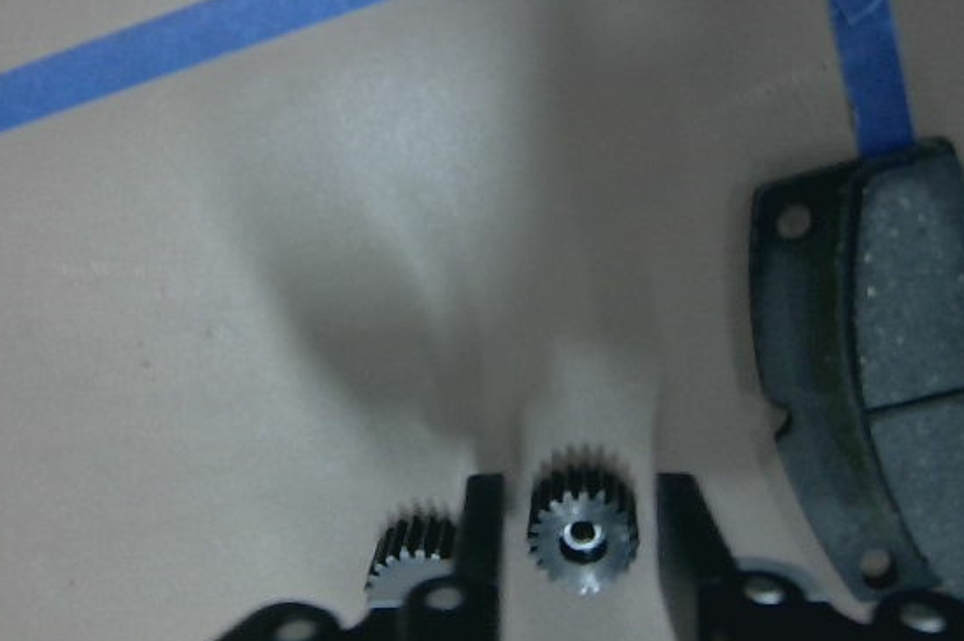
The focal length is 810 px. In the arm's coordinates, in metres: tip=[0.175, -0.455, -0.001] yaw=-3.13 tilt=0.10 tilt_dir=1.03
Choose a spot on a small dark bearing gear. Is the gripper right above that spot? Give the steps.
Small dark bearing gear: at (584, 528)
Where the gripper would land: (579, 523)
Gap right in the picture ≈ 0.001 m
Gap up in the picture ≈ 0.001 m
Picture right, in the arm's axes = (cos(yaw), sin(yaw)) = (cos(-3.13), sin(-3.13)) = (-1.000, -0.012)
Picture up, in the arm's axes = (-sin(yaw), cos(yaw)) = (0.012, -1.000)
Move = gap right × picture right + gap up × picture up = 0.001 × (-1.000, -0.012) + 0.001 × (0.012, -1.000) = (-0.001, -0.001) m
Goal = tip + move = (0.175, -0.455) + (-0.001, -0.001) = (0.174, -0.456) m
Distance to move = √((-0.001)² + (-0.001)²) = 0.001 m
Lined up (within 0.02 m)? 0.001 < 0.02, so yes
